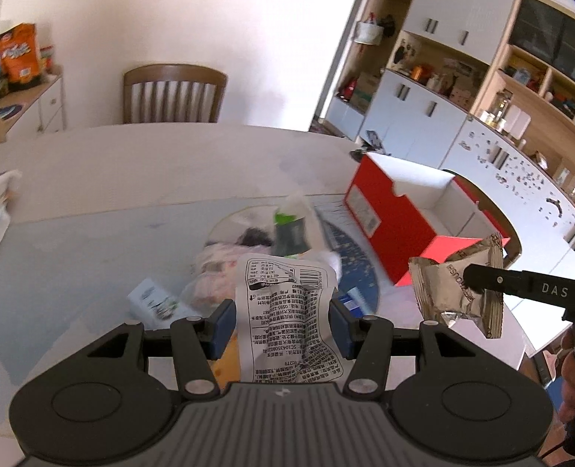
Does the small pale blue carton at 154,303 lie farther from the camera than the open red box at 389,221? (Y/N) N
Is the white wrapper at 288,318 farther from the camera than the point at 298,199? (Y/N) N
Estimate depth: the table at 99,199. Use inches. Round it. The depth is 14 inches.
